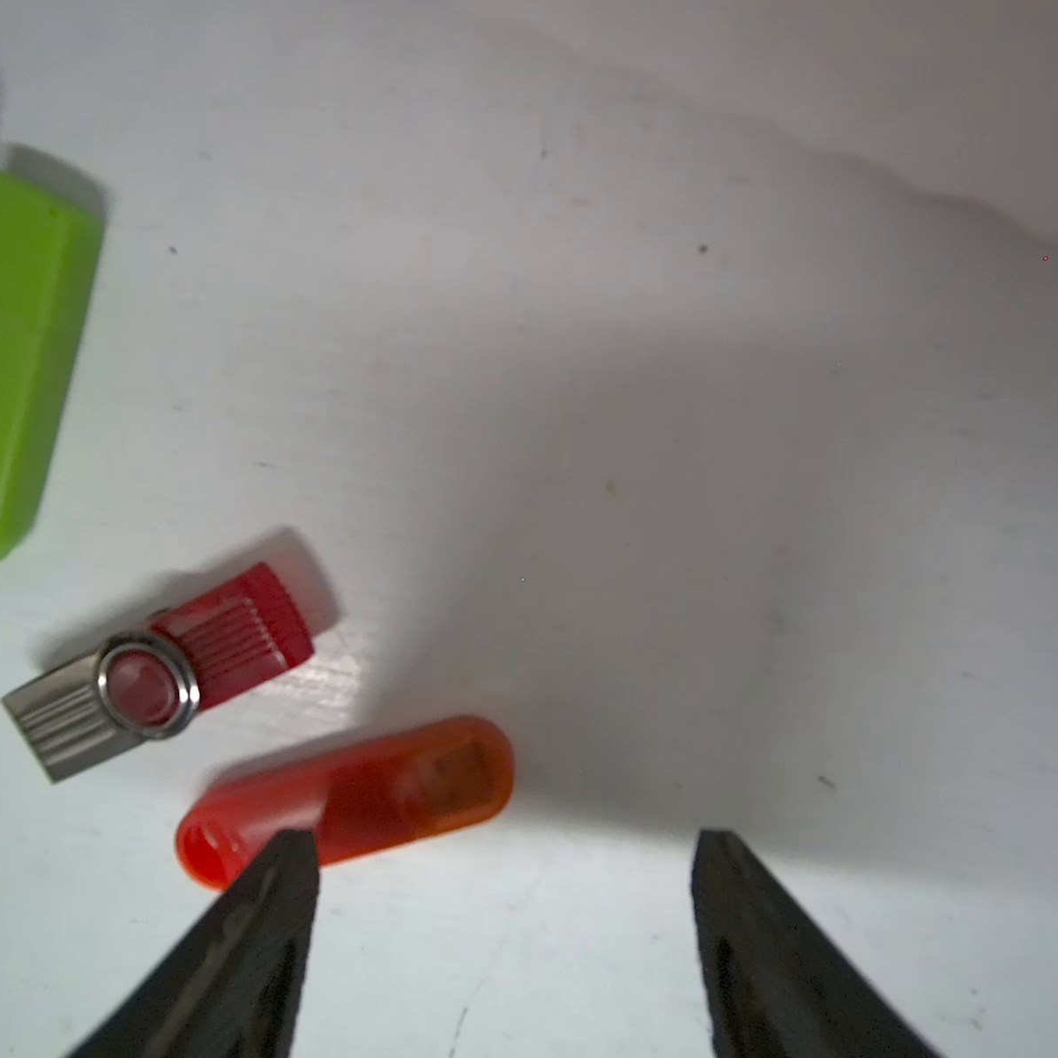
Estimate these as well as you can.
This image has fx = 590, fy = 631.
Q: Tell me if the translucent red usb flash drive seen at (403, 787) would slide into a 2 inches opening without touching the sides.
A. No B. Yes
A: B
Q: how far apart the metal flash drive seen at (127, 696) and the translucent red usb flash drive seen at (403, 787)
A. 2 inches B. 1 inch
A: A
